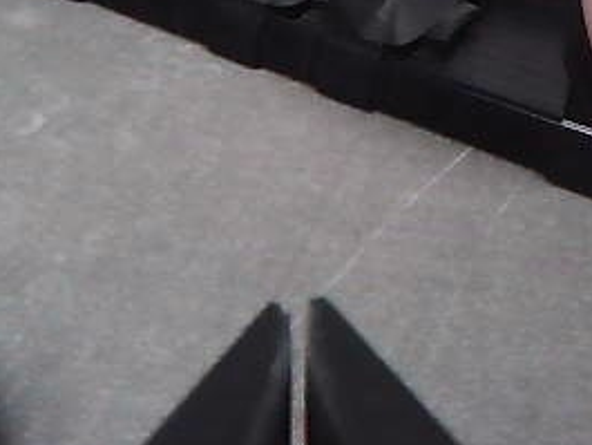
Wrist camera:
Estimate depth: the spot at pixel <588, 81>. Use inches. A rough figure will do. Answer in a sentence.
From the lens, the spot at pixel <588, 81> is about 13 inches away.

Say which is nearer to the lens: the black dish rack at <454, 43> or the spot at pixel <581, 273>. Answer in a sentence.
Of the two, the black dish rack at <454, 43> and the spot at pixel <581, 273>, the one nearest the camera is the spot at pixel <581, 273>.

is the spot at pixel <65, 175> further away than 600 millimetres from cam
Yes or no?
No

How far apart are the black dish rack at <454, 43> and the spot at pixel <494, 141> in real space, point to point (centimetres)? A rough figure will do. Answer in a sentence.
The 3D distance between the black dish rack at <454, 43> and the spot at pixel <494, 141> comes to 7 centimetres.

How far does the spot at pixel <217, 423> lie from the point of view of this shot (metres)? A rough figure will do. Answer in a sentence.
Measured from the camera, the spot at pixel <217, 423> is 0.10 metres away.

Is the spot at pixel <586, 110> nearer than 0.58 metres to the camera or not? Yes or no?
Yes

